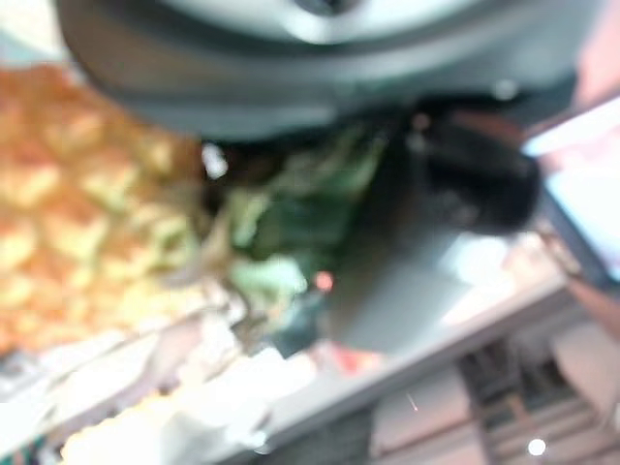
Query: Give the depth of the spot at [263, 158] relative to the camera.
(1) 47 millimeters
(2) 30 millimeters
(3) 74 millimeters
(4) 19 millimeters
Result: (3)
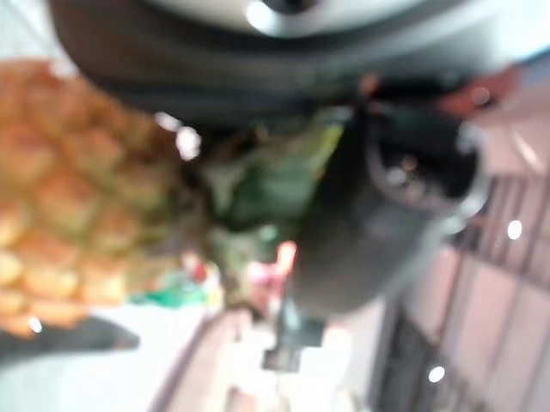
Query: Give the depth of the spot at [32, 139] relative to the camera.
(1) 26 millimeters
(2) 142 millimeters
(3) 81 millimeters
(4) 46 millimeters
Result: (3)
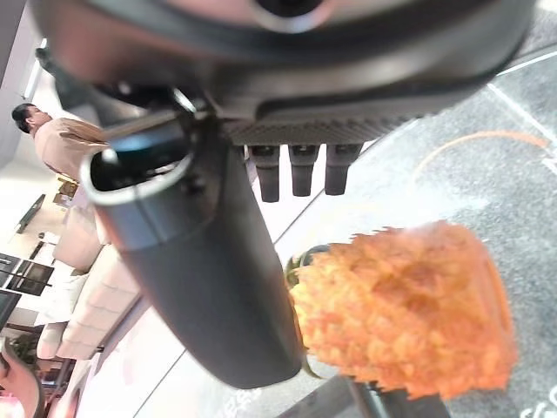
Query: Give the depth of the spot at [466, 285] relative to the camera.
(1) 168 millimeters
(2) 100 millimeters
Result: (2)
